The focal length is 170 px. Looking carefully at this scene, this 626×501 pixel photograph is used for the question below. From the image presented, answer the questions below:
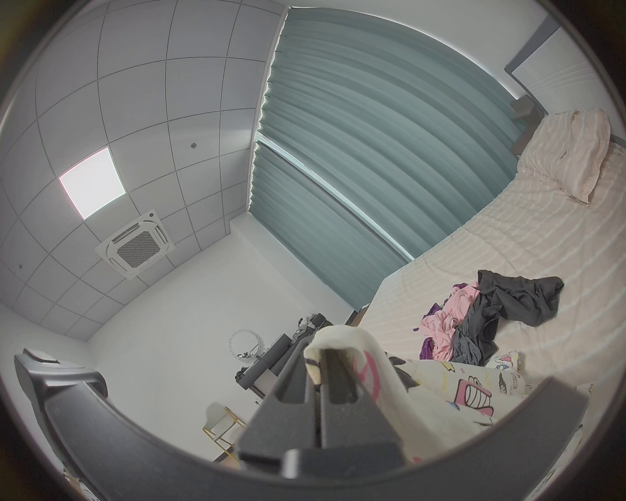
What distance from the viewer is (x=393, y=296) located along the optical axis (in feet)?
4.015

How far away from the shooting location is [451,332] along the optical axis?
412 mm

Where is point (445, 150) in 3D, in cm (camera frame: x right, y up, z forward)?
(106.9, 80.5, 100.8)

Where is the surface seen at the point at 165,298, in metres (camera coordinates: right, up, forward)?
(-2.566, -0.834, 2.308)

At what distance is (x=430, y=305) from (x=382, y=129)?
4.663 feet

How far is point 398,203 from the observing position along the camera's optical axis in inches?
59.58

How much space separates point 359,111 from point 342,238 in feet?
4.793

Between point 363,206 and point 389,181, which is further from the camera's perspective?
point 363,206

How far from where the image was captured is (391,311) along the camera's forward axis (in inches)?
41.94

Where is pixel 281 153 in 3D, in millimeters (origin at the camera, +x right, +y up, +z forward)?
(-402, 1265, 1986)

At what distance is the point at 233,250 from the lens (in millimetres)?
3135

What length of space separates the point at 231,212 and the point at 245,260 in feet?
3.112

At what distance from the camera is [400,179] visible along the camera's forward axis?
137.6cm

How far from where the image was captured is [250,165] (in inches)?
96.56

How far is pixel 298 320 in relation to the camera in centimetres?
282.1

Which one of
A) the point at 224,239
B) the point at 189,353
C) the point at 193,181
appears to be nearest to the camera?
the point at 193,181

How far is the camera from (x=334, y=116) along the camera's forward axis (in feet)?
4.518

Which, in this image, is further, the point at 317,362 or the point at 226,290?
the point at 226,290

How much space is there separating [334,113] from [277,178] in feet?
3.994

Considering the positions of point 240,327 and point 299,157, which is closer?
point 299,157

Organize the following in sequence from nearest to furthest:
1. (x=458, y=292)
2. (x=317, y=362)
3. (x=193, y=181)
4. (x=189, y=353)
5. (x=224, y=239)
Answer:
(x=317, y=362) → (x=458, y=292) → (x=193, y=181) → (x=189, y=353) → (x=224, y=239)

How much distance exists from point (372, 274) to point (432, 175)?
56.73 inches

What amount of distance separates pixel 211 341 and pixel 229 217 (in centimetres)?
221.7
